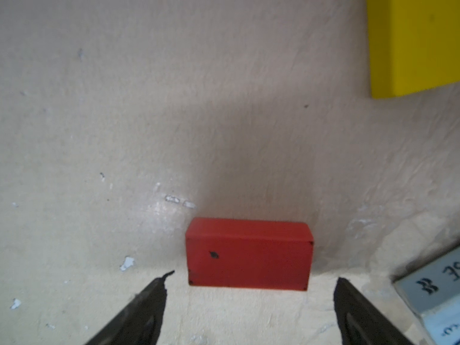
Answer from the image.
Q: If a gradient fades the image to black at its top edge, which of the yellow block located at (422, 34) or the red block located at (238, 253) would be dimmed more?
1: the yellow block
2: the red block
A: 1: the yellow block
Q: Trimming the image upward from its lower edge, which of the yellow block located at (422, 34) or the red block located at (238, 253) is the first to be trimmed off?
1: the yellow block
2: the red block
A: 2: the red block
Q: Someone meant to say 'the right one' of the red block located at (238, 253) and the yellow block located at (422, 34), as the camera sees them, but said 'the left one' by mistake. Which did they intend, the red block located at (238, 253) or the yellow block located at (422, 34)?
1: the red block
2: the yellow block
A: 2: the yellow block
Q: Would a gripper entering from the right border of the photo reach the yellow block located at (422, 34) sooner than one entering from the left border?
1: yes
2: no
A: 1: yes
